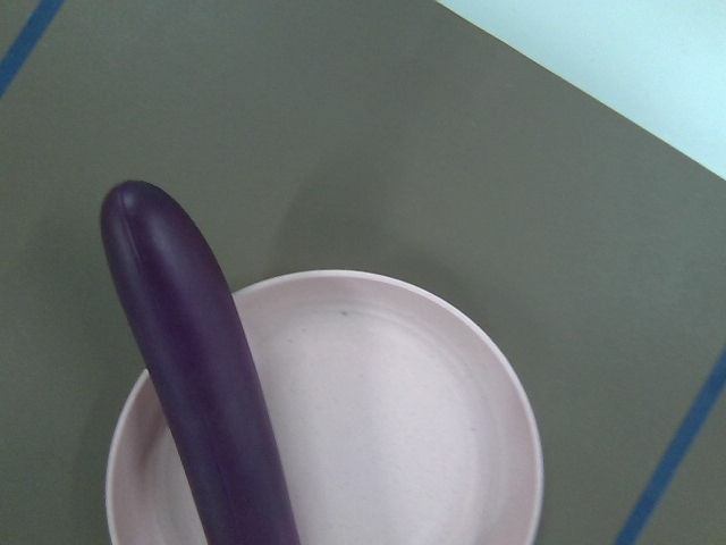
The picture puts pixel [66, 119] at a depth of 265 millimetres.
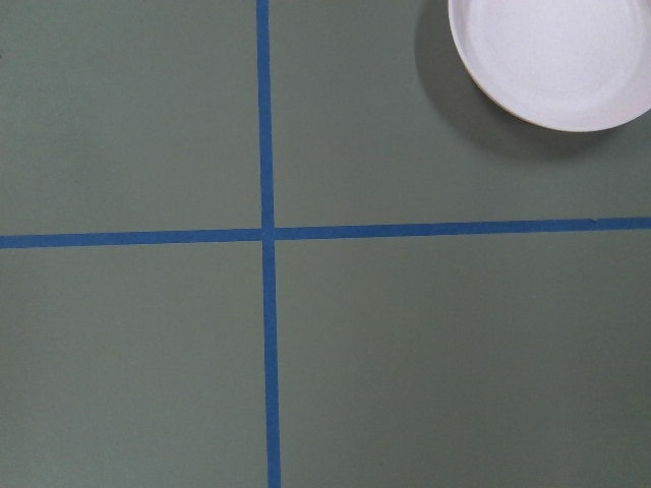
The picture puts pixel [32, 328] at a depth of 368 millimetres.
